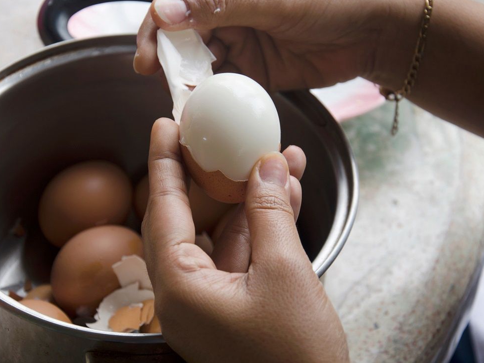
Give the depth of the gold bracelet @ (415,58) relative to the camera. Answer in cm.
Roughly 42.2 centimeters.
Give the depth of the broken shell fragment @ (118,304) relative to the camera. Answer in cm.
Roughly 38.4 centimeters.
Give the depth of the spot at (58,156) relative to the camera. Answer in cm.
Roughly 44.8 centimeters.
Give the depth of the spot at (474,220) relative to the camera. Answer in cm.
Roughly 44.2 centimeters.
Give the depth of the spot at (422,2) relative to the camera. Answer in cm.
Roughly 40.9 centimeters.
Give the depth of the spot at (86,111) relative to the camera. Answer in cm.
Roughly 44.0 centimeters.
